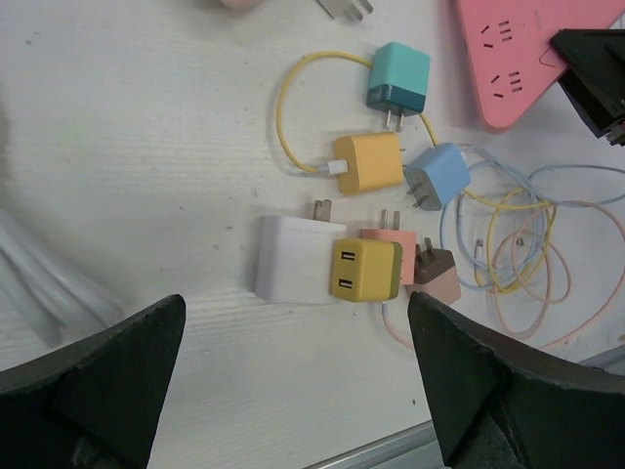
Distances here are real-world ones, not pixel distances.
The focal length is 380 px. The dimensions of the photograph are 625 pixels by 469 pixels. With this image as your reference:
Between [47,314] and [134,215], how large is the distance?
0.236 feet

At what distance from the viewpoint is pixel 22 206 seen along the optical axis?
0.20 meters

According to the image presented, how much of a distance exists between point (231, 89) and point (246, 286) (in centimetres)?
13.2

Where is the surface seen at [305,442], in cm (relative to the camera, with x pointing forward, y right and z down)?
(28.9, -1.0, 15.6)

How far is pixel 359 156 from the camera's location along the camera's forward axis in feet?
0.88

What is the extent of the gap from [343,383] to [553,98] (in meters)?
0.39

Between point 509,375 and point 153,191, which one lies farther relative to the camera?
point 153,191

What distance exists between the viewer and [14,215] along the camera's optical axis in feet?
0.65

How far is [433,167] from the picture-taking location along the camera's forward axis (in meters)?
0.30

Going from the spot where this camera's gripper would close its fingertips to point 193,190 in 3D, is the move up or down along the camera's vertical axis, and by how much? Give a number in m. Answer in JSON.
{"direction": "up", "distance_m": 0.055}

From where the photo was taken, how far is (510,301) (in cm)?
40.2

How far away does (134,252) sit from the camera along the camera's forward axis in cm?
22.6

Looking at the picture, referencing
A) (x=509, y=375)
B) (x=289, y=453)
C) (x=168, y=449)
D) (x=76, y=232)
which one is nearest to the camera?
(x=509, y=375)

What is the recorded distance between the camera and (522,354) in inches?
3.40

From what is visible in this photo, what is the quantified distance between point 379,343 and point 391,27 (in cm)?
26.1

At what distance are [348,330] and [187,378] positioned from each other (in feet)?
0.41

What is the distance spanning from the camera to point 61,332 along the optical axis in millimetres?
183

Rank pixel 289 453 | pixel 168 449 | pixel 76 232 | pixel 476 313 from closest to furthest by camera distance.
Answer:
pixel 76 232 → pixel 168 449 → pixel 289 453 → pixel 476 313

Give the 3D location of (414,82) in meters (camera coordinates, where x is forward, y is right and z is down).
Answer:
(0.287, 0.073, -0.117)

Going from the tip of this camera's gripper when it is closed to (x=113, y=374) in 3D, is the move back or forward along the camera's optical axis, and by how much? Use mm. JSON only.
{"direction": "back", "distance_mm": 53}

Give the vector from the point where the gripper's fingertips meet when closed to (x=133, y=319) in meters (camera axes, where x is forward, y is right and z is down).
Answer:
(-0.032, -0.049, 0.001)

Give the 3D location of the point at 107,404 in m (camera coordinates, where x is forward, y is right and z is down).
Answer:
(0.092, -0.052, 0.041)

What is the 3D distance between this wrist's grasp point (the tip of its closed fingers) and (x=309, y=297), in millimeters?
102

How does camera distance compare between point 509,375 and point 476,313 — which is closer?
point 509,375

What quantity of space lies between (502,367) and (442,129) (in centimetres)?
30.1

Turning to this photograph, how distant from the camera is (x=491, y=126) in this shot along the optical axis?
315 millimetres
